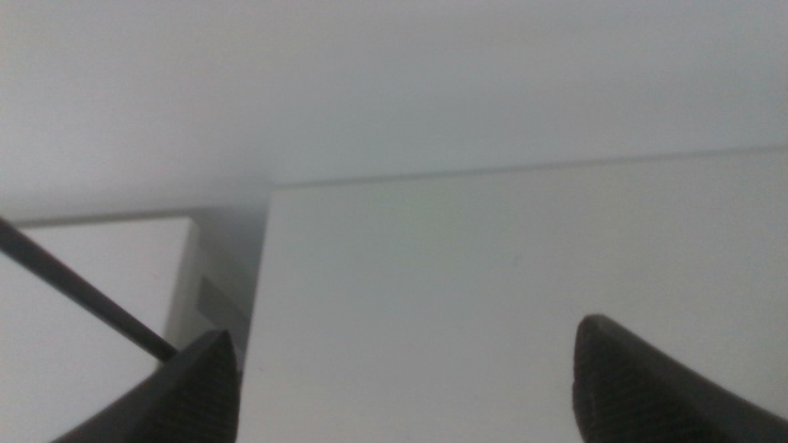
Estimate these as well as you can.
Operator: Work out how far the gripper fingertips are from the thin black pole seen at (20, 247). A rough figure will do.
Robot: 37 centimeters
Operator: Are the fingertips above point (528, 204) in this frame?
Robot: no
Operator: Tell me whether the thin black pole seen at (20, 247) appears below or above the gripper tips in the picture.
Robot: above
